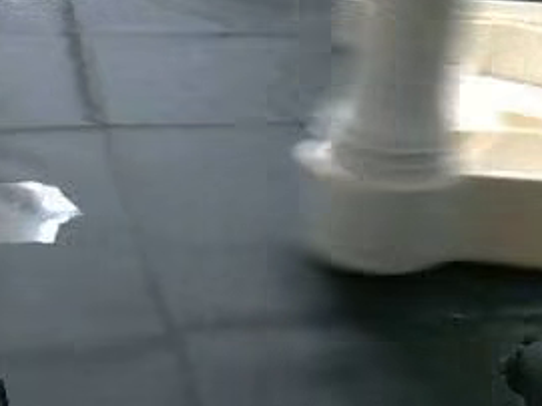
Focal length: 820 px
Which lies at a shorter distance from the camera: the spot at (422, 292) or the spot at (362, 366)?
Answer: the spot at (362, 366)
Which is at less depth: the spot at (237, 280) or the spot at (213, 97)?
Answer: the spot at (237, 280)
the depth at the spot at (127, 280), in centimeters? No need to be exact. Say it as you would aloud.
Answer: twenty-eight centimetres
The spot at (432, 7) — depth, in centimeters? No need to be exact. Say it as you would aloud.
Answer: twenty-six centimetres
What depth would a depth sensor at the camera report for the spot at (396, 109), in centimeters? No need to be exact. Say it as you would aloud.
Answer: twenty-seven centimetres
